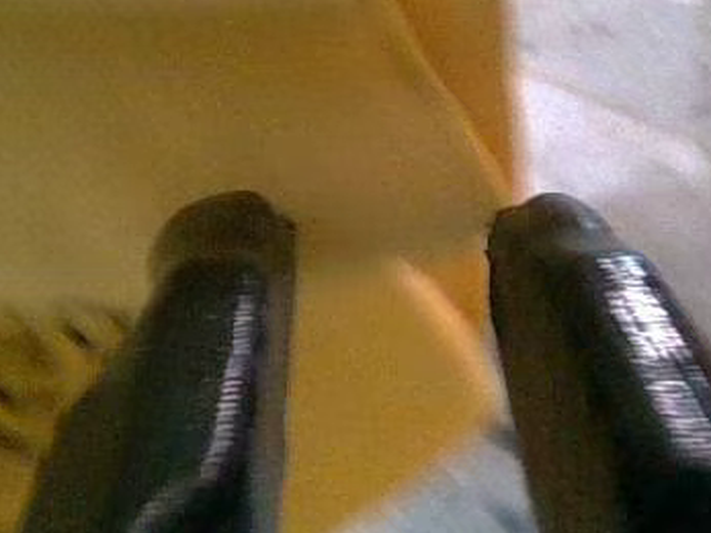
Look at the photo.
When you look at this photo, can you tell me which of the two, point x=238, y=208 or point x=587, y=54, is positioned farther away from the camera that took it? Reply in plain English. Point x=587, y=54 is further.
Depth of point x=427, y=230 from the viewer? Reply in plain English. I'd estimate 10.1 centimeters.
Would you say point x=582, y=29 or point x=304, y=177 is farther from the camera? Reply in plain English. Farther: point x=582, y=29
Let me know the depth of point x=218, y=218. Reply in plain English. The camera is 8.5 centimeters from point x=218, y=218.
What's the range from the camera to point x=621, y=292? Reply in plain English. The depth is 7.2 centimeters.
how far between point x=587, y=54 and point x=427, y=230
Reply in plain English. 74.1 centimeters
